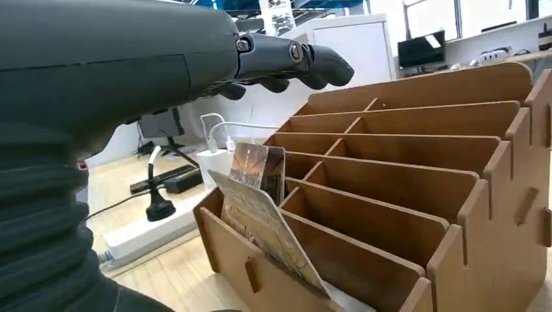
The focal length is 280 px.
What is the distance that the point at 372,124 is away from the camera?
21.1 centimetres

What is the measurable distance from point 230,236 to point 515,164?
0.169 metres

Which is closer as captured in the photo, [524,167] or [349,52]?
[524,167]

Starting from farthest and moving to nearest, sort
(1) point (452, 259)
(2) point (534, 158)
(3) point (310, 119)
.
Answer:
1. (3) point (310, 119)
2. (2) point (534, 158)
3. (1) point (452, 259)

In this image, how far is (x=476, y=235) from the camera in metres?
0.111

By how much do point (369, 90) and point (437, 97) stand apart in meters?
0.055

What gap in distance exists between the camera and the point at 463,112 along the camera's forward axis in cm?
15.7

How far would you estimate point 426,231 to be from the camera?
11.9cm

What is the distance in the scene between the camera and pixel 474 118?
15.3 cm

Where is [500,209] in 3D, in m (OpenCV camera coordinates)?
(0.097, 0.023, 0.122)

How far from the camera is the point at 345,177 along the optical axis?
185 mm

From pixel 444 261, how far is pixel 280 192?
0.117 meters

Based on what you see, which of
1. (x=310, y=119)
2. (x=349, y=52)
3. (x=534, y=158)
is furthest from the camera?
(x=349, y=52)

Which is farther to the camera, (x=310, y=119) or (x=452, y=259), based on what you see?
(x=310, y=119)

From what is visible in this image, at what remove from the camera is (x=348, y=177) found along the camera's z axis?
0.604 ft

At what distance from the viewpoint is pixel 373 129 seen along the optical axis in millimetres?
212

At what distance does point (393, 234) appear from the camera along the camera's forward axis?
136 millimetres

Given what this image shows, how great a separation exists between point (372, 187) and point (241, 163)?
4.17 inches

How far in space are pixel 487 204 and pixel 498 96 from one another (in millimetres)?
89

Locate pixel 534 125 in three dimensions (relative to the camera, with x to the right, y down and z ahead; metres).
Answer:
(0.123, -0.015, 0.133)

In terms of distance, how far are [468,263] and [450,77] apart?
0.413 feet

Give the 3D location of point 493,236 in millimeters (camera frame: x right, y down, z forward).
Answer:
(93, 35, 121)

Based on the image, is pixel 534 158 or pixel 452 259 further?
pixel 534 158
